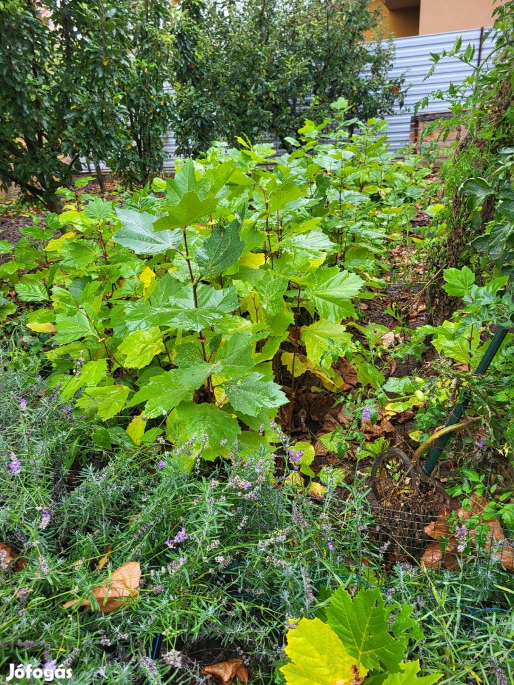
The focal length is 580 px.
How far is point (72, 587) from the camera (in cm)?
113.1
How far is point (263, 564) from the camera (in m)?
1.216
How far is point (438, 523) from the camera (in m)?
1.397
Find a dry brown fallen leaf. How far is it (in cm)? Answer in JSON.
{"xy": [114, 588], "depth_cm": 110.0}
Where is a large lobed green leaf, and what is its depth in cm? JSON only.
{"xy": [370, 628], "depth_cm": 100.4}
